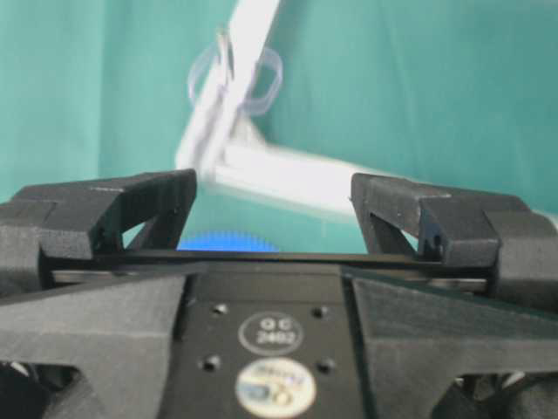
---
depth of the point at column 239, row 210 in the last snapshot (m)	0.379
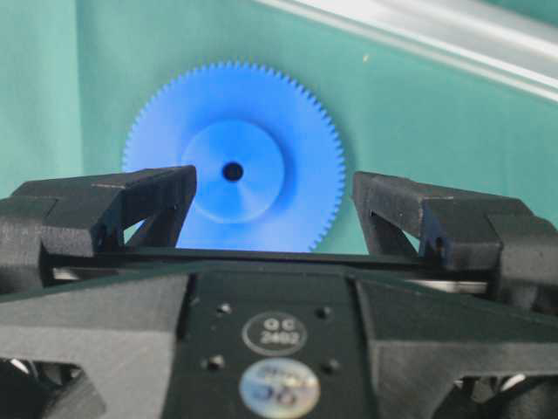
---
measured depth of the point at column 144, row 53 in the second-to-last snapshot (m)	0.418
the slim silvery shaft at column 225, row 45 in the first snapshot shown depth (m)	0.397
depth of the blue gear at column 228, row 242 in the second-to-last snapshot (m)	0.370
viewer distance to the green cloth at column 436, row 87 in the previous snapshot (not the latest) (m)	0.413
